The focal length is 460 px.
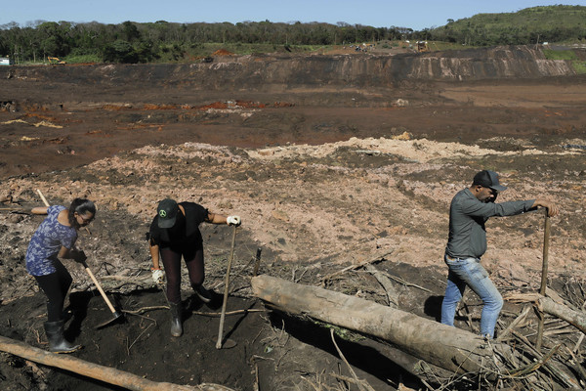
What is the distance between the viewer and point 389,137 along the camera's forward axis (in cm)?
1717

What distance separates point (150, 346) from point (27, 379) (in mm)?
1109

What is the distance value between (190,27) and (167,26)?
8.94ft

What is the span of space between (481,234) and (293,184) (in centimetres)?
639

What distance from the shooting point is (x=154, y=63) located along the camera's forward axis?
110ft

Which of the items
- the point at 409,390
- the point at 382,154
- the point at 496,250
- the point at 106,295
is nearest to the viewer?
the point at 409,390

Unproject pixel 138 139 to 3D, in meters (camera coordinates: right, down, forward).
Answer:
(-5.68, -2.06, 16.86)

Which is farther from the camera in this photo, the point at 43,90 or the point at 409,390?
the point at 43,90

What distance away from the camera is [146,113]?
2086 centimetres

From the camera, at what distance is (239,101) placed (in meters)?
23.4

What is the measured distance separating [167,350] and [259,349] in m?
0.93

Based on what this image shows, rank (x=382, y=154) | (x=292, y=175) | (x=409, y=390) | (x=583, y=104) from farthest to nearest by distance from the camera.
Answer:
(x=583, y=104) > (x=382, y=154) > (x=292, y=175) > (x=409, y=390)

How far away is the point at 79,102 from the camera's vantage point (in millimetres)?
24078

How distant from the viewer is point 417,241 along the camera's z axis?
6.93 metres

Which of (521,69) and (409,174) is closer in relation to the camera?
(409,174)

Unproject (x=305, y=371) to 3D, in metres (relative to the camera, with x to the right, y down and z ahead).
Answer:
(0.12, 1.67, 4.35)

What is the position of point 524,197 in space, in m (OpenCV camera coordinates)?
(4.70, 0.05, 9.31)

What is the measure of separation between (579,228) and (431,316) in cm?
462

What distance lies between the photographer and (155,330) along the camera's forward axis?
4887mm

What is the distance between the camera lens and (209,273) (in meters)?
5.70

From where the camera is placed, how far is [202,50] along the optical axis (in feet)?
119

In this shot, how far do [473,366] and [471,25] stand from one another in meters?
68.7

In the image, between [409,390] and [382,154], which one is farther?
[382,154]
